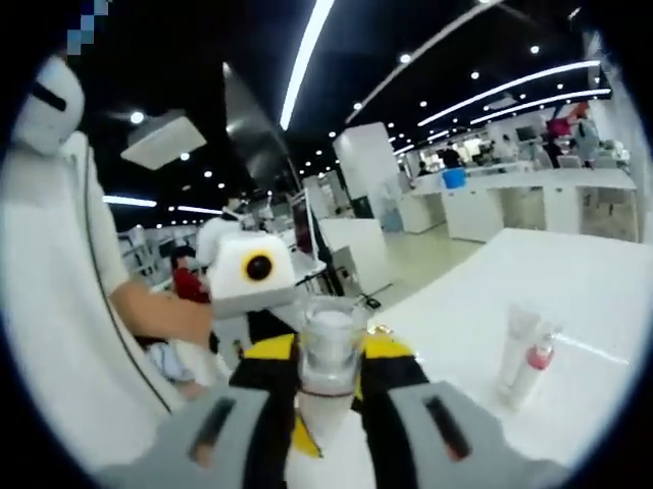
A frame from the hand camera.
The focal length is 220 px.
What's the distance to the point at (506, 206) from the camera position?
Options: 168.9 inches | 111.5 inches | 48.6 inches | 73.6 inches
73.6 inches
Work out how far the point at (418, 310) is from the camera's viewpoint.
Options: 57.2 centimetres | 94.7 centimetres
57.2 centimetres
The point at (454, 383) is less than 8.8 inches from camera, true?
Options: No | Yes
No
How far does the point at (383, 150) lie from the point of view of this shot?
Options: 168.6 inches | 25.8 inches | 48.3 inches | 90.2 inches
168.6 inches
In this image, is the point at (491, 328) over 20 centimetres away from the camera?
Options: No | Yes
Yes
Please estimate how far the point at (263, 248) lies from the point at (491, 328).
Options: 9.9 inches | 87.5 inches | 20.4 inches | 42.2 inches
20.4 inches
